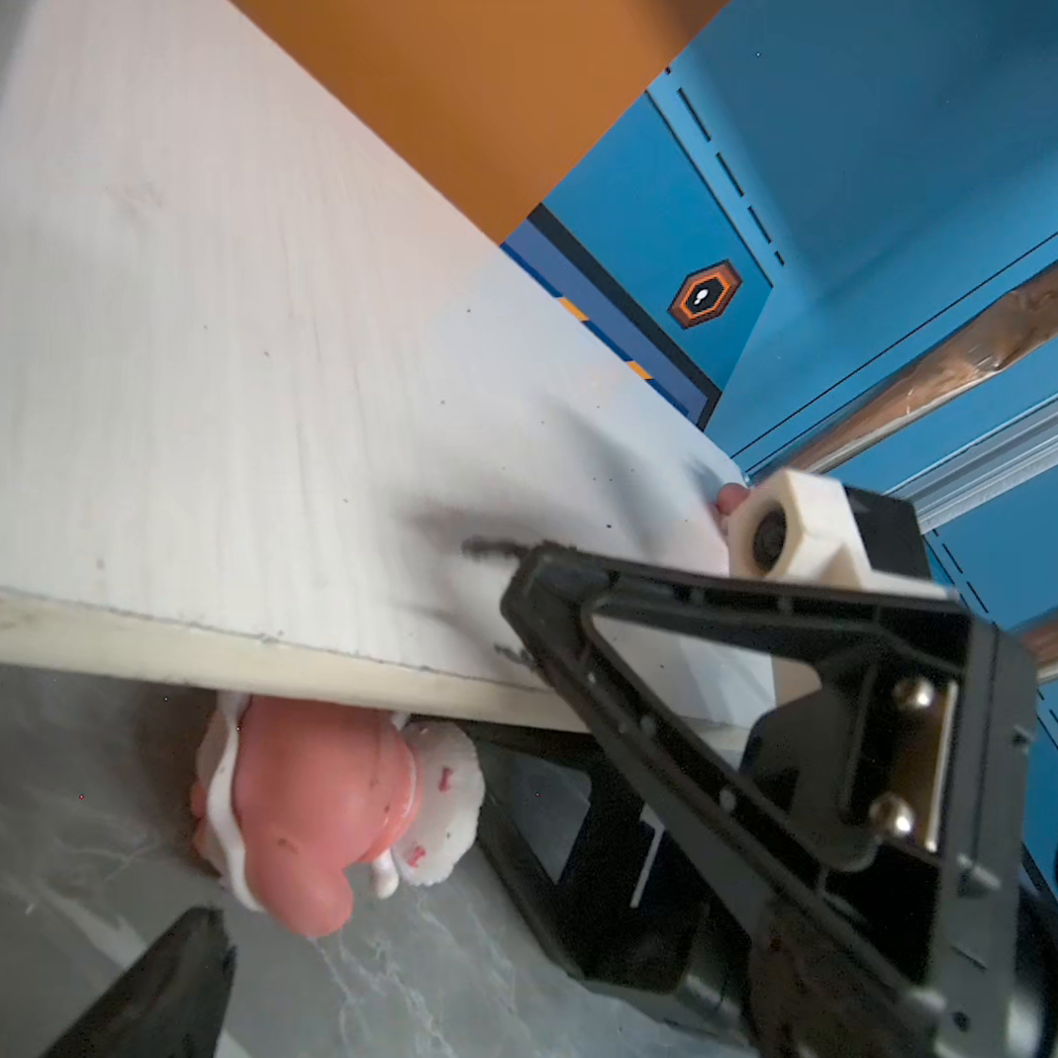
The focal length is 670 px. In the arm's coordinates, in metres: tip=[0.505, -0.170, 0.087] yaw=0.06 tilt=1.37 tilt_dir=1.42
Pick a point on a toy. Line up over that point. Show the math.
Toy: at (328, 806)
Going straight down, the gripper lands at: (457, 958)
Error right in the picture ≈ -0.008 m
Error up in the picture ≈ 0.030 m
Picture right, in the arm's axes = (cos(yaw), sin(yaw)) = (cos(0.06), sin(0.06)) = (0.998, 0.060)
Picture up, in the arm's axes = (-sin(yaw), cos(yaw)) = (-0.060, 0.998)
Move = error right × picture right + error up × picture up = -0.008 × (0.998, 0.060) + 0.030 × (-0.060, 0.998) = (-0.010, 0.029) m
New position = tip + move = (0.505, -0.170) + (-0.010, 0.029) = (0.495, -0.141) m
Length of the move = √((-0.010)² + 0.029²) = 0.031 m
Lined up before moving (within 0.02 m)? 0.031 ≥ 0.02, so no
